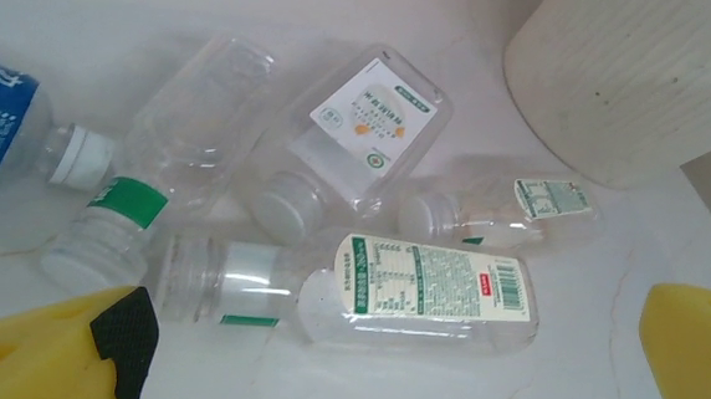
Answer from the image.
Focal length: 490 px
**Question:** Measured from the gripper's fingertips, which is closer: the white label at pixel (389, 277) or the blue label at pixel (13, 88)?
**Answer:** The white label

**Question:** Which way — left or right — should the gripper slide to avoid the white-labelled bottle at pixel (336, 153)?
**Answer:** Right

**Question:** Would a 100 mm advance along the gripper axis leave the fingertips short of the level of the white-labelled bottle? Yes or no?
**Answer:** Yes

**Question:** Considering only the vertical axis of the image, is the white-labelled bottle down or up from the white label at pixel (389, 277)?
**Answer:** Up

